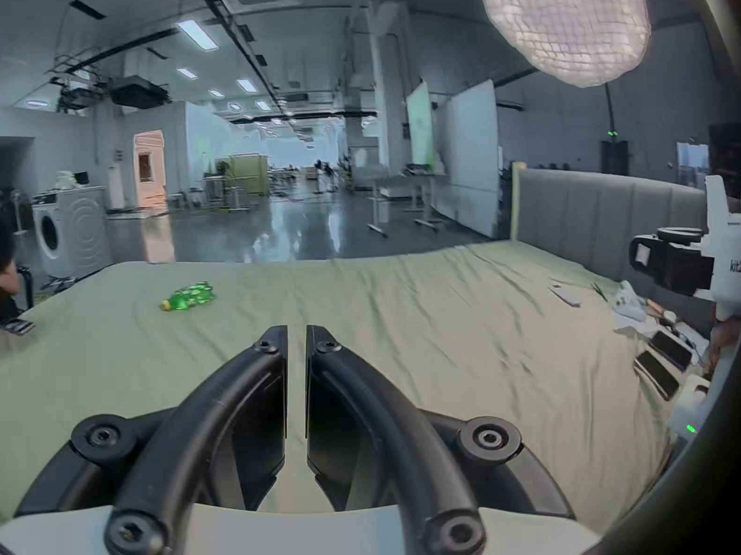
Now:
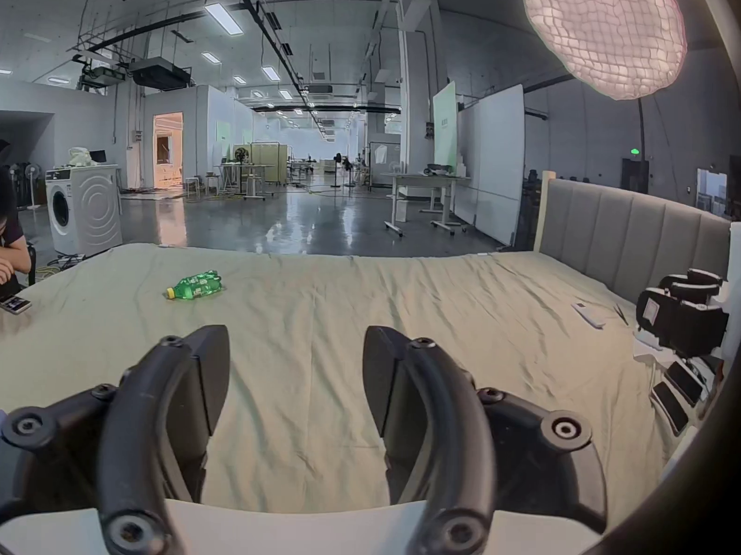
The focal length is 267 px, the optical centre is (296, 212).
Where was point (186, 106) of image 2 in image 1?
[165, 123]
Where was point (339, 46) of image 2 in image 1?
[313, 53]
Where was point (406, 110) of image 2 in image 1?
[382, 113]
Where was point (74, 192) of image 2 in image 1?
[62, 216]
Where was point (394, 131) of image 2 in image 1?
[372, 134]
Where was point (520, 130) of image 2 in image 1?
[492, 124]
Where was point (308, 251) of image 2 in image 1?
[296, 257]
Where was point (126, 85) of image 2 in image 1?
[105, 105]
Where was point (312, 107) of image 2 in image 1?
[289, 116]
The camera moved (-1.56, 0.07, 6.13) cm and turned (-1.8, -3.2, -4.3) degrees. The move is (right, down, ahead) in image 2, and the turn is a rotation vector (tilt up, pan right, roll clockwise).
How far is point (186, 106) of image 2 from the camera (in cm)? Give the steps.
In image 1: (165, 123)
Lens distortion: too large to triangulate
Estimated depth ≈ 658.6 cm
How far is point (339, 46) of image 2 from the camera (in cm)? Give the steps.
In image 1: (313, 53)
Lens distortion: too large to triangulate
Estimated depth ≈ 672.0 cm
